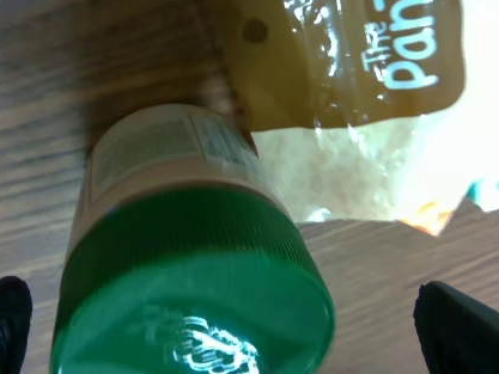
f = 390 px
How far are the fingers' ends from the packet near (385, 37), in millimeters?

Approximately 81 mm.

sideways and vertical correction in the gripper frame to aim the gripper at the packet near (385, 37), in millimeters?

Right 43 mm, up 57 mm.

